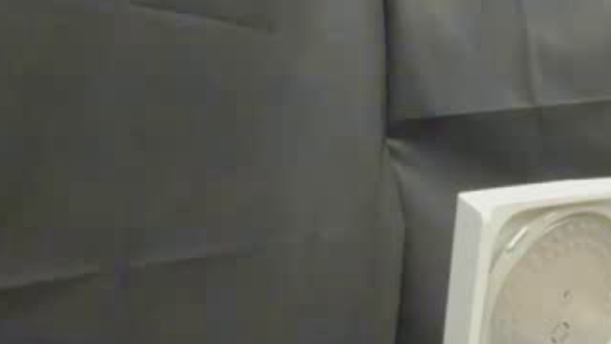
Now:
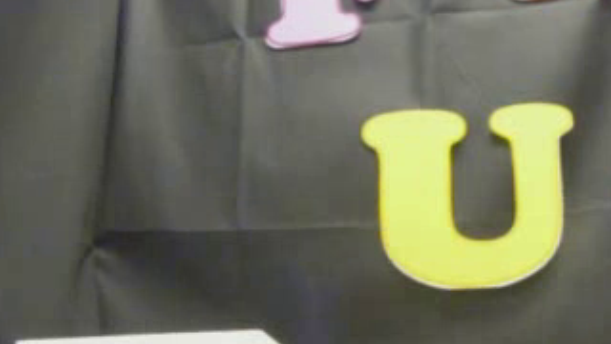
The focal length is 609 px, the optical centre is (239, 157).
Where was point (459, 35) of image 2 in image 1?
out of view
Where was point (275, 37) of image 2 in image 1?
out of view
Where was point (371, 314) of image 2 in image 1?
out of view
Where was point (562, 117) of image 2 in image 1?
out of view
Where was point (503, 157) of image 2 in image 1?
out of view
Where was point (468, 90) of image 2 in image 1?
out of view
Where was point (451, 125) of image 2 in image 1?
out of view
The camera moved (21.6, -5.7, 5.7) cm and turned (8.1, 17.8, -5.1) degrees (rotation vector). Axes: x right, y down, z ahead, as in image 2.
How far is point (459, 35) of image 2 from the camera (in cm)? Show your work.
Same point in image 1: out of view, so can't triangulate
Depth by eye ~ 107.7 cm
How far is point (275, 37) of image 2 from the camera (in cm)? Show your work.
Same point in image 1: out of view, so can't triangulate
Depth by eye ~ 123.1 cm
